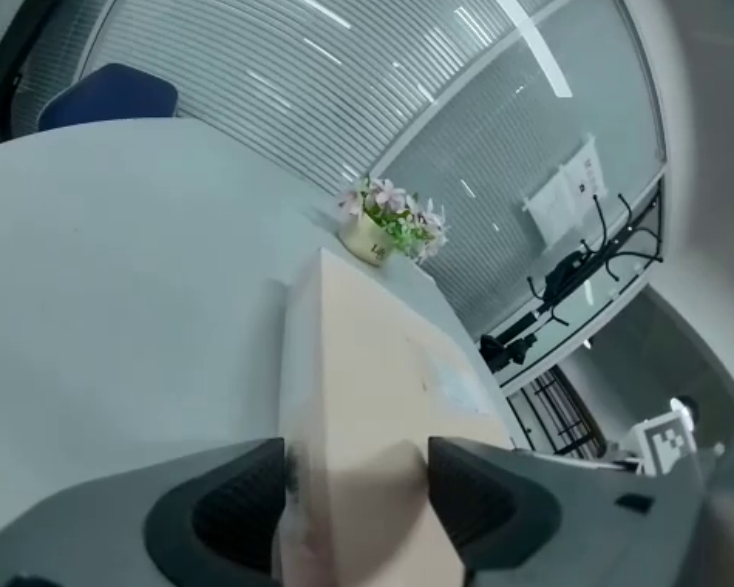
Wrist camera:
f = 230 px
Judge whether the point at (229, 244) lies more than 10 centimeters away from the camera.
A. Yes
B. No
A.
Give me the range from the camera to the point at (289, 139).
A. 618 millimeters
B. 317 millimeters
A.
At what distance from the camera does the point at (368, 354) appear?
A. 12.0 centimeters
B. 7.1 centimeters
A.
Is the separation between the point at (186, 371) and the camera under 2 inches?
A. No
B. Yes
A.
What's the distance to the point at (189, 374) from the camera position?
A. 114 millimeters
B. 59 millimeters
A.
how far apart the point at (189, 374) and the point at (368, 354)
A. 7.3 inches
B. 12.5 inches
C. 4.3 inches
C.
